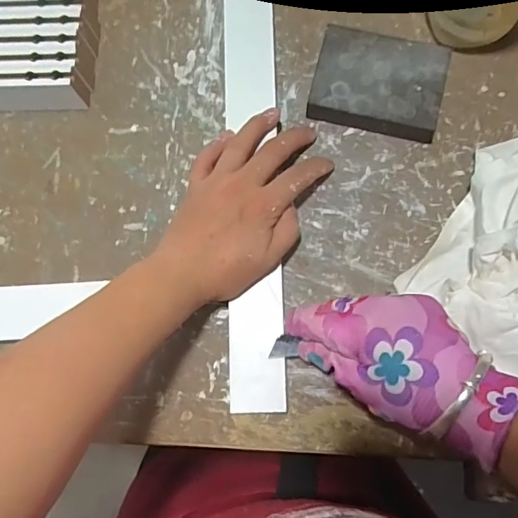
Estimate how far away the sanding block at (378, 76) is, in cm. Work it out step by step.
Opposite edges: (315, 70), (442, 96)
True size ≈ 10.2 cm
Apparent size = √((442 − 315)² + (96 − 70)²) = 130 px
Focal length ≈ 480 px
Depth = focal length × true size ÷ apparent size = 480 × 10.2 ÷ 130 = 37.7 cm
